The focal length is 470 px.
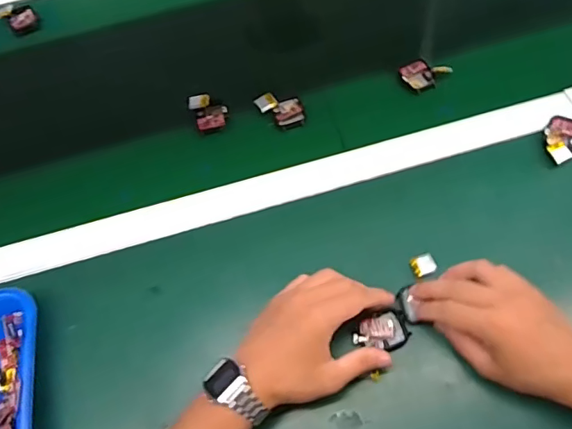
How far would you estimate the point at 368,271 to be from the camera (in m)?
0.498

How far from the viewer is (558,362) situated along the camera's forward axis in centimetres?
34.2

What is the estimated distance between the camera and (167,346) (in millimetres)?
473

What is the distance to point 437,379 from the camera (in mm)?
399

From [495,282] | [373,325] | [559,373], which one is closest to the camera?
[559,373]

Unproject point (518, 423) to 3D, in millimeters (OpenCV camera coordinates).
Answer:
(190, 171, 365)

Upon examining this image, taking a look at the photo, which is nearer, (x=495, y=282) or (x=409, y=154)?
(x=495, y=282)

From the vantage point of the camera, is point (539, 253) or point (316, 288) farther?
point (539, 253)

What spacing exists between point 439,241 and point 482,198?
2.55 inches

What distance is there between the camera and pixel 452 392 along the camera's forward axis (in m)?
0.392

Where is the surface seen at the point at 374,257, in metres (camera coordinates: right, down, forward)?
(0.096, 0.046, 0.499)

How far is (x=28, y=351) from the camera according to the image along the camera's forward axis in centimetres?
44.5

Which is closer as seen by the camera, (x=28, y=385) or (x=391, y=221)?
(x=28, y=385)

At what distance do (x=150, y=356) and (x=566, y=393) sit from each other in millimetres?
368

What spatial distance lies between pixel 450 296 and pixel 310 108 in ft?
0.914

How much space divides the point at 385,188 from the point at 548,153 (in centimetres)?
17.5

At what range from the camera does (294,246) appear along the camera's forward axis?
0.496 m

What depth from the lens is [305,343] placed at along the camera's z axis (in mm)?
368

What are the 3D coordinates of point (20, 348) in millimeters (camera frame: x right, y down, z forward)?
(-232, 119, 443)

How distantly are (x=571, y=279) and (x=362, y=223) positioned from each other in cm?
22.0

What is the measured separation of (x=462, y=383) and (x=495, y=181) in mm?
215

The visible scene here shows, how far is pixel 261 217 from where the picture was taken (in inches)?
19.56

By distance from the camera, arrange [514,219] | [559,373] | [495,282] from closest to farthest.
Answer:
[559,373]
[495,282]
[514,219]
